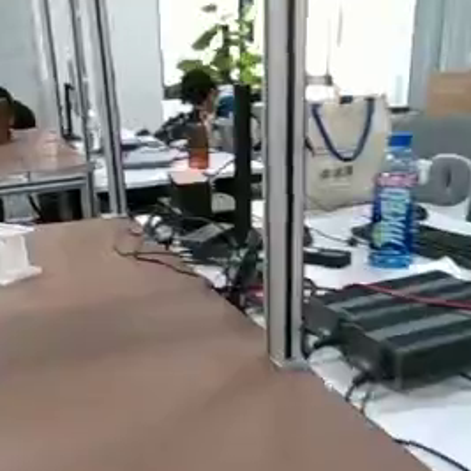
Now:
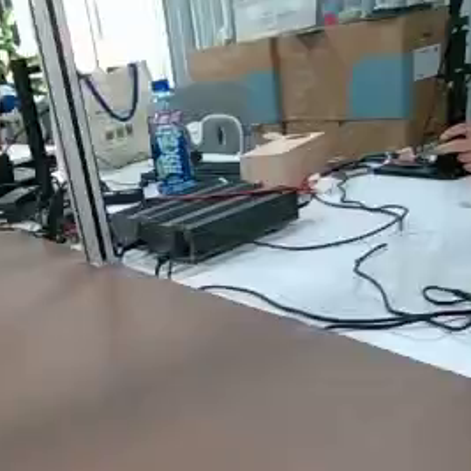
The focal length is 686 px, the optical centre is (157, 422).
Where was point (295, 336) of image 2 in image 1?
out of view
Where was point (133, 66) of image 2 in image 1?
[370, 99]
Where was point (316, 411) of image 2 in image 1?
out of view
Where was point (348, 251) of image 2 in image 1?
out of view
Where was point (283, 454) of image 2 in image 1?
out of view
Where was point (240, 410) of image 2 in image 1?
out of view
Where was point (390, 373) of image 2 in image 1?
out of view
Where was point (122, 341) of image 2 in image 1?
out of view
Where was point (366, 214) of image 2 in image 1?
out of view
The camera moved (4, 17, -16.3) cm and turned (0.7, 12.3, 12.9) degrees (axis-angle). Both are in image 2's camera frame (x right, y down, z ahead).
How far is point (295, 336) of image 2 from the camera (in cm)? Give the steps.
In image 1: out of view, so can't triangulate
Depth by eye ≈ 72.7 cm
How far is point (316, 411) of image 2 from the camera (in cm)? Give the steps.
In image 1: out of view, so can't triangulate
Depth by eye ≈ 58.2 cm
